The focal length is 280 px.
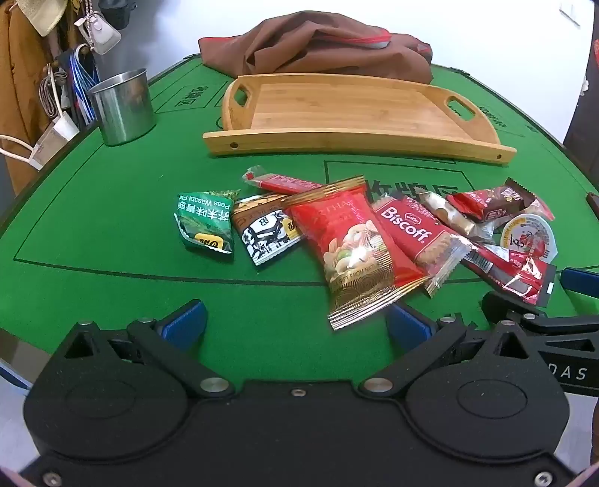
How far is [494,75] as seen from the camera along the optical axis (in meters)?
0.760

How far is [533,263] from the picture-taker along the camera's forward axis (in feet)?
0.505

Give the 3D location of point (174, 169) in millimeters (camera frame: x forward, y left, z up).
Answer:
(265, 129, 70)

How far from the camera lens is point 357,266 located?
0.144 meters

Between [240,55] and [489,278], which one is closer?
[489,278]

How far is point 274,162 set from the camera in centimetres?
26.8

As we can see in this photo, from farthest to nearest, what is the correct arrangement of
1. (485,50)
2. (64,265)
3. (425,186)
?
(485,50) → (425,186) → (64,265)

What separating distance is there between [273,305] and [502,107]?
29.45 inches

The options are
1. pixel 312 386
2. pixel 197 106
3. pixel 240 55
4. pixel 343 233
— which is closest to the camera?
pixel 312 386

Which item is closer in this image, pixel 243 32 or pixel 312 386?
pixel 312 386

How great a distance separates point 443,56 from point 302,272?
102.9cm

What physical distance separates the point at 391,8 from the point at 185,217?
0.960m

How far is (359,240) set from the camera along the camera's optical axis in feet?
0.489

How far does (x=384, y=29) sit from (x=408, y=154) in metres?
0.394

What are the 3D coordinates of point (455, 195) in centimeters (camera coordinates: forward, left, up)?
(19.6, -12.5, 3.2)

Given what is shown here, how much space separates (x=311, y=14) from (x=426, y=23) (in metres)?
0.591

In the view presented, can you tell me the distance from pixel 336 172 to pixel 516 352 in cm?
21.8

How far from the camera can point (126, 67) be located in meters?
0.784

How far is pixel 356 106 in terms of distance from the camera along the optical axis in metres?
0.358

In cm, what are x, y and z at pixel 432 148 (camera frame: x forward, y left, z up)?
(27.3, -14.9, 9.7)

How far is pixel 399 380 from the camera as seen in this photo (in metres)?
0.060

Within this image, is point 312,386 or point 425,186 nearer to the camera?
point 312,386

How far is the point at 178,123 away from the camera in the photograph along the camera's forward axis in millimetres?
351
